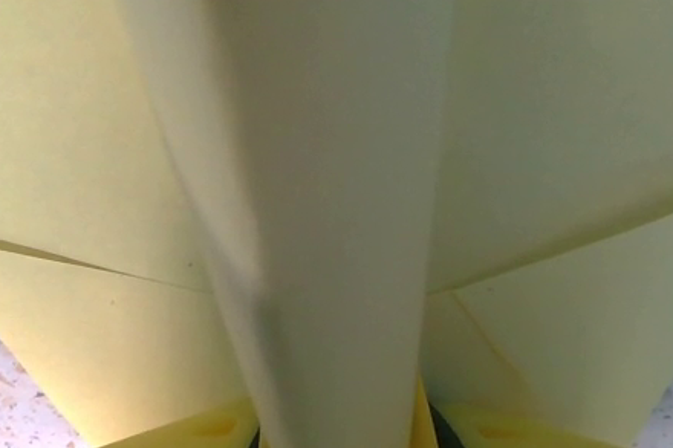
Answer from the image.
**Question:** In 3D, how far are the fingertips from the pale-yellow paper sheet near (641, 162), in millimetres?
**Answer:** 56

